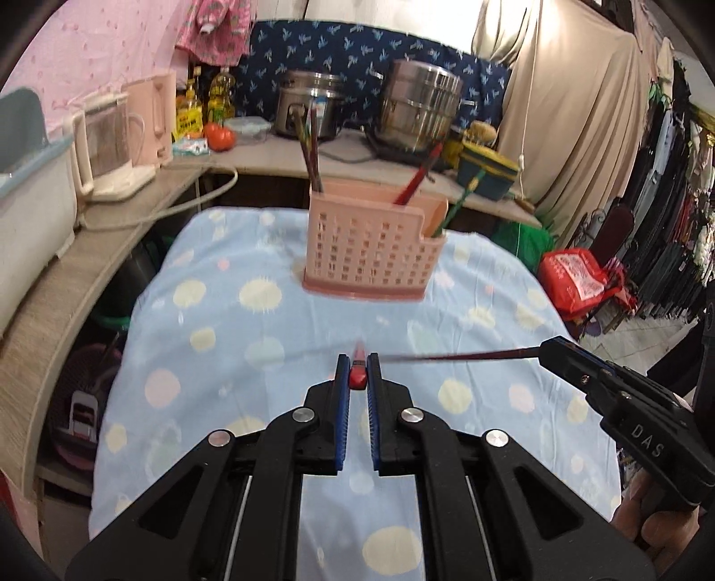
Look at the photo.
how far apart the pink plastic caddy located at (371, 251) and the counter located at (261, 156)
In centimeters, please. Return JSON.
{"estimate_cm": 57.1}

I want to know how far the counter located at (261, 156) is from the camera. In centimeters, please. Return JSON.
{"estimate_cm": 69.6}

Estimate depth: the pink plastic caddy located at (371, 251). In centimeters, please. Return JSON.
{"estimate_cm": 34.6}

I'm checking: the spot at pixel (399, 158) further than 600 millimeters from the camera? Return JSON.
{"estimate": true}

